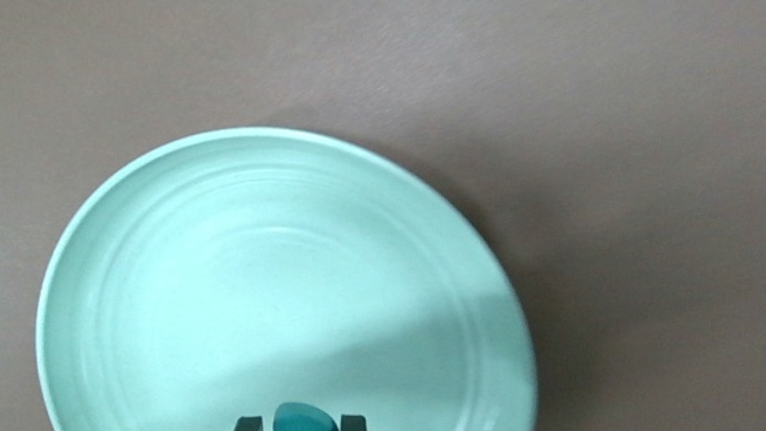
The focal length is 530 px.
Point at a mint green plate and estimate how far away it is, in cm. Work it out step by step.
Pixel: (250, 270)
Edge pixels: (38, 320), (521, 311)
Span in pixels = √((521 − 38)² + (320 − 311)²) = 483 px
Real span ≈ 18.5 cm
Depth = focal length × real span / span in pixels = 530 × 18.5 / 483 = 20.3 cm
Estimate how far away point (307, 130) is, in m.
0.203
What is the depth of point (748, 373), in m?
0.193
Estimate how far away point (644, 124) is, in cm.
18.2
